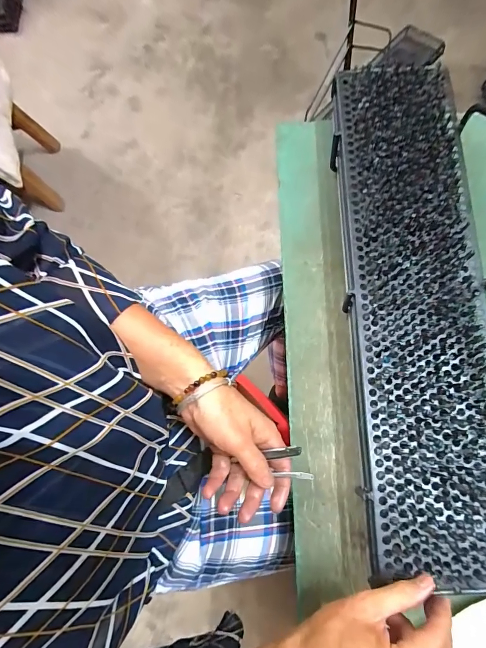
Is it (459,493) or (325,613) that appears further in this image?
(459,493)

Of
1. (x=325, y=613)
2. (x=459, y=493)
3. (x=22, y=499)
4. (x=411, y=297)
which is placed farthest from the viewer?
(x=411, y=297)

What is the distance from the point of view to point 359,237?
39.8 centimetres

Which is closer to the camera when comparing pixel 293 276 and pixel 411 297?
pixel 411 297

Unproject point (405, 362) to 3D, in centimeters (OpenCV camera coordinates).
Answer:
(17.1, 4.0, 33.7)

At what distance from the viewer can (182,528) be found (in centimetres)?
36.4

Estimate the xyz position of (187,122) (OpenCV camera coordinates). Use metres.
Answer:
(-0.182, -0.740, 1.483)

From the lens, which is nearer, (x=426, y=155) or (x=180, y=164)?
(x=426, y=155)

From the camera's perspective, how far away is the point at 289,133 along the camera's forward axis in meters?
0.551

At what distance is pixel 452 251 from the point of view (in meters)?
0.365

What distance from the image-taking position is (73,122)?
1670 mm

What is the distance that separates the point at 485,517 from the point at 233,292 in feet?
1.416

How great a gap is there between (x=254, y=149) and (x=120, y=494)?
136.3cm

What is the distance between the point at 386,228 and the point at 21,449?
38.2cm

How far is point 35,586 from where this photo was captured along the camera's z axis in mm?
198

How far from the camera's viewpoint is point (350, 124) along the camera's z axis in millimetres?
452

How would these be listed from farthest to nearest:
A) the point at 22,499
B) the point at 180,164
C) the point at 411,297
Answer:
the point at 180,164 > the point at 411,297 > the point at 22,499

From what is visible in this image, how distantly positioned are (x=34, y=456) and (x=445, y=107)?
543mm

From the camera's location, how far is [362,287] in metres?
0.376

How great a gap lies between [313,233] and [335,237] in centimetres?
3.2

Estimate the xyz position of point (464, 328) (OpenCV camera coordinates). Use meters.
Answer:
(0.234, 0.004, 0.334)

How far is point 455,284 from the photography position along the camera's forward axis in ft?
1.157

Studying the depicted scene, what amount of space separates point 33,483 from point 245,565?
1.007 ft
